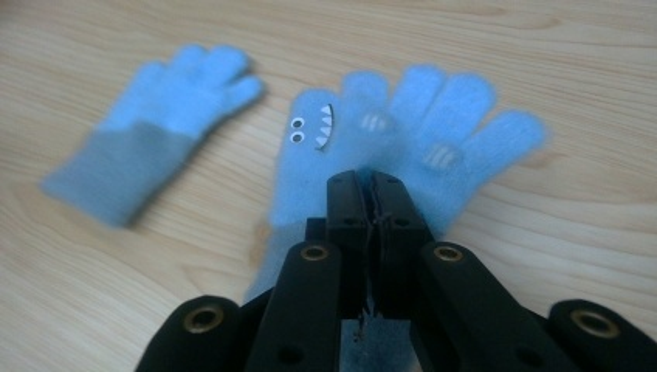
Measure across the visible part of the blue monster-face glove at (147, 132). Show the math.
Real size ≈ 13.0 cm
Edge pixels: (72, 206), (234, 48)
Apparent size = √((234 − 72)² + (206 − 48)²) = 226 px
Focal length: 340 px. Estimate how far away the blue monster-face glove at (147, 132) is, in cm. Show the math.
Depth = focal length × real size ÷ apparent size = 340 × 13.0 ÷ 226 = 19.6 cm
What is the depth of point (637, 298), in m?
0.142
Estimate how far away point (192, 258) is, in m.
0.171
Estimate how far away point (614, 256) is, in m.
0.150
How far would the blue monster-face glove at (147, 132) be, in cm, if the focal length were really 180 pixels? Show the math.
Depth = focal length × real size ÷ apparent size = 180 × 13.0 ÷ 226 = 10.4 cm
